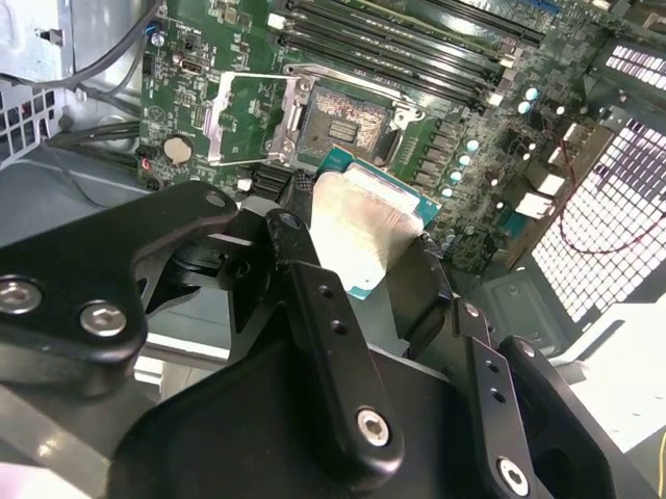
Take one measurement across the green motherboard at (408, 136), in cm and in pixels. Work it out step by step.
Actual size ≈ 31.8 cm
Edge pixels: (141, 136), (585, 136)
Size in the image = 585 - 141 = 444 px
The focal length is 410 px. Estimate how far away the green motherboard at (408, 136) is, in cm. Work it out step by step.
Distance from the camera = focal length · actual size / size in the image = 410 · 31.8 / 444 = 29.4 cm
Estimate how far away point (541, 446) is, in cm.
9.4
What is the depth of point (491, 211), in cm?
33.7
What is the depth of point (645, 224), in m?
0.23
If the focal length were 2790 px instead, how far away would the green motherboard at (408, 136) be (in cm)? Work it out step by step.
Distance from the camera = focal length · actual size / size in the image = 2790 · 31.8 / 444 = 199.8 cm
